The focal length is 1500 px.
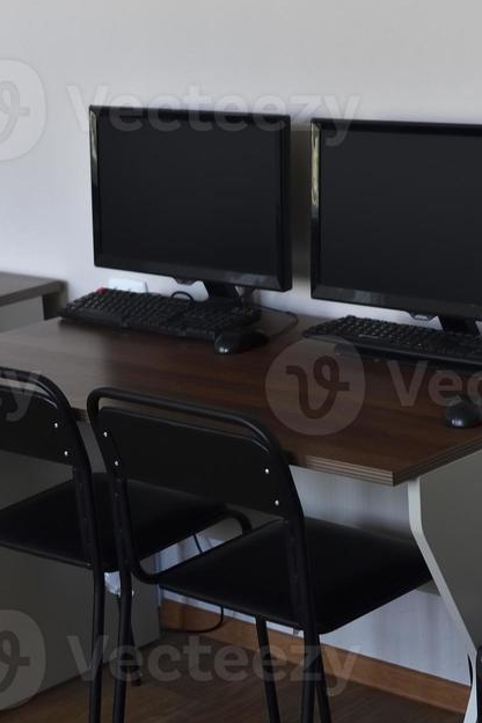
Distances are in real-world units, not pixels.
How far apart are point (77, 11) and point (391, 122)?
939mm

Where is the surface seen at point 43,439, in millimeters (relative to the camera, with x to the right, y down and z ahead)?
(-338, 134, 2562)

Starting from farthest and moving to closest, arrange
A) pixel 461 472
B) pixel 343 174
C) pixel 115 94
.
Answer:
pixel 115 94
pixel 343 174
pixel 461 472

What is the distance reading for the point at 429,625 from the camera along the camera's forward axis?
304 cm

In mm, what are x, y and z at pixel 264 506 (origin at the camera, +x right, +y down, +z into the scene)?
(36, 223, 2301)

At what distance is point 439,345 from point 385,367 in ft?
0.35

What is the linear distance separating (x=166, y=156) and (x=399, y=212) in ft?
1.90

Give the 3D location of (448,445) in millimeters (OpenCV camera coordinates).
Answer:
(317, 128, 2295)

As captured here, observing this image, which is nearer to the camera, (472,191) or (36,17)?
(472,191)

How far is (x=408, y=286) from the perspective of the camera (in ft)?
9.03

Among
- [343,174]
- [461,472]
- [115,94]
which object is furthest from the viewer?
[115,94]

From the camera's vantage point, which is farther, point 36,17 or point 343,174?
point 36,17

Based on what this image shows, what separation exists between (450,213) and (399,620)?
908 mm

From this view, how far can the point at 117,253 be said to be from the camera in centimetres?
322

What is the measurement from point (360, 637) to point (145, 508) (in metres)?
0.64

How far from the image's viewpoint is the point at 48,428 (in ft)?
8.33

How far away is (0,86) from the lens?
139 inches

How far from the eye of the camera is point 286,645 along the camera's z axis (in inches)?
130

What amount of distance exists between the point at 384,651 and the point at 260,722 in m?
0.31

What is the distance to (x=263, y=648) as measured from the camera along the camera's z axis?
2956 mm

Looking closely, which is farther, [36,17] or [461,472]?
[36,17]

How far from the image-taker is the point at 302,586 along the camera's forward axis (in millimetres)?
2296

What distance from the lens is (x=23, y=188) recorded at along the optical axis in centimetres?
356
